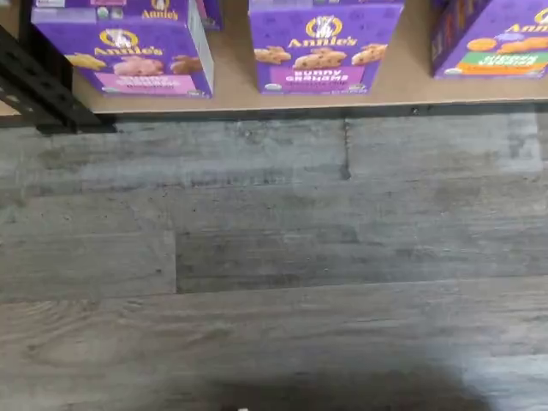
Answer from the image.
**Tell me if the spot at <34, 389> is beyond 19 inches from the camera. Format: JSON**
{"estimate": true}

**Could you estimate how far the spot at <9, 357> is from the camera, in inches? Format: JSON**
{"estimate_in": 26.6}

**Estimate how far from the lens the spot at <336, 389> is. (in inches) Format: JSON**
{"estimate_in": 26.1}

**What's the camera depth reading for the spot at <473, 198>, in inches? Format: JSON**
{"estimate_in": 27.7}

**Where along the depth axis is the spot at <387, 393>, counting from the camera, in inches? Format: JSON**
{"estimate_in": 26.1}

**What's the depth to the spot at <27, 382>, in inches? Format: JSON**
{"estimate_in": 26.4}

